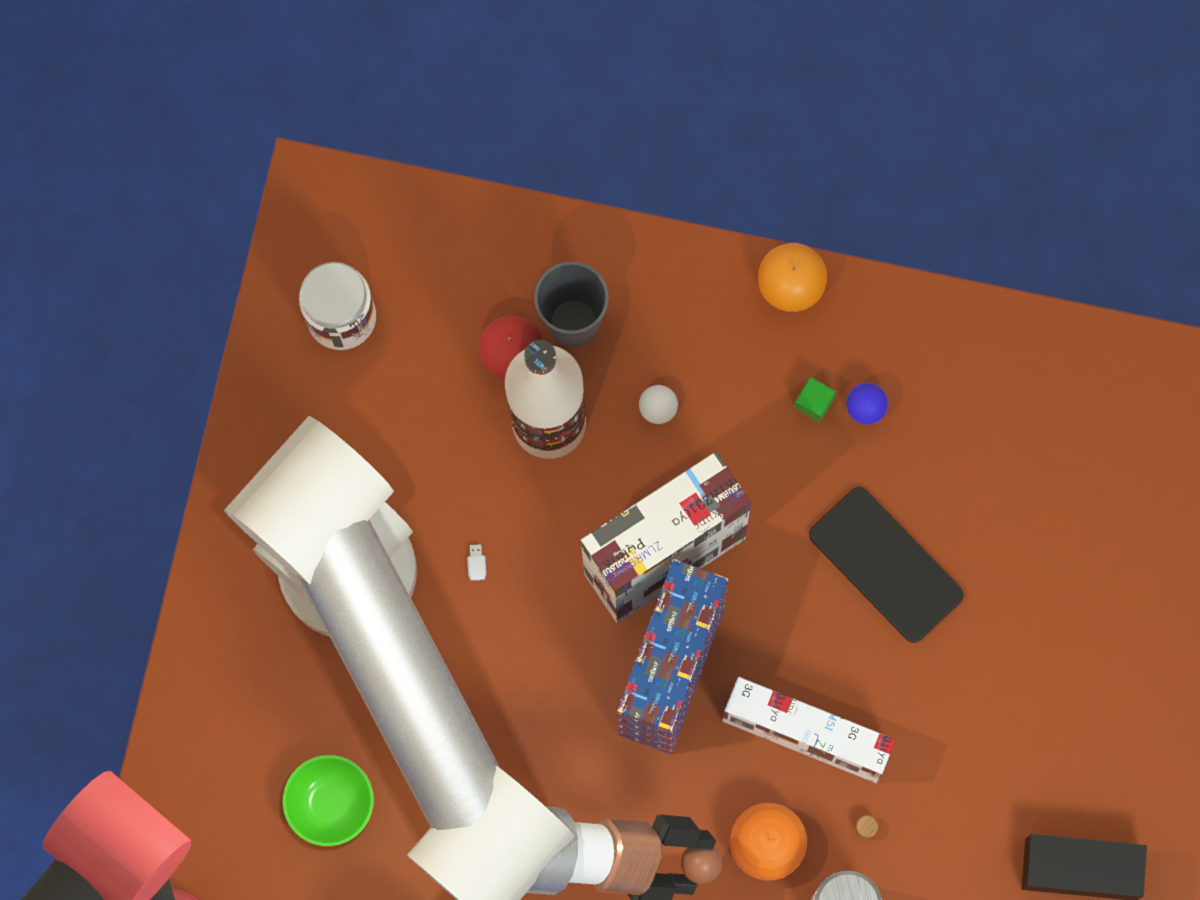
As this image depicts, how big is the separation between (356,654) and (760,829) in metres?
0.491

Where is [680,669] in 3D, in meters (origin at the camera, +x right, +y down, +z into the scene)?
(0.077, 0.209, 3.206)

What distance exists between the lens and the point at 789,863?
3308mm

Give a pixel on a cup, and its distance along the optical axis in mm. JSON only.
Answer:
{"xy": [571, 302], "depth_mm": 3482}

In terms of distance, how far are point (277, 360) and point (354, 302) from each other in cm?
13.8

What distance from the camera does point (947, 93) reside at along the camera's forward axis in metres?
4.375

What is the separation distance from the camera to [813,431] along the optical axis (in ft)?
11.335

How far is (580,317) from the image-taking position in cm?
347.9

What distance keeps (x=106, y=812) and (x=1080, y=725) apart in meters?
1.097

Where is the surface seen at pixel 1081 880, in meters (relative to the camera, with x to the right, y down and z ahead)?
(0.473, 0.423, 3.303)

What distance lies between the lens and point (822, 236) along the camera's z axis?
433.8cm

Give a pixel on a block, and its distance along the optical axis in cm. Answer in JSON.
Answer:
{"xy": [1084, 867], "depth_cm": 330.5}

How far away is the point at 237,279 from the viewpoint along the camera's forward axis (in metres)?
4.337

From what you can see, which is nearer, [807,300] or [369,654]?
[369,654]

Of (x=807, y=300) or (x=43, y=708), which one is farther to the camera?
(x=43, y=708)

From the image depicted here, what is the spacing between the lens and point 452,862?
305.2 cm

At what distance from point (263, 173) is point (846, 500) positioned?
1.231m

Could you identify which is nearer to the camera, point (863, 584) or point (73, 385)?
point (863, 584)

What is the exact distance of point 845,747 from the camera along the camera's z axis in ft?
10.831
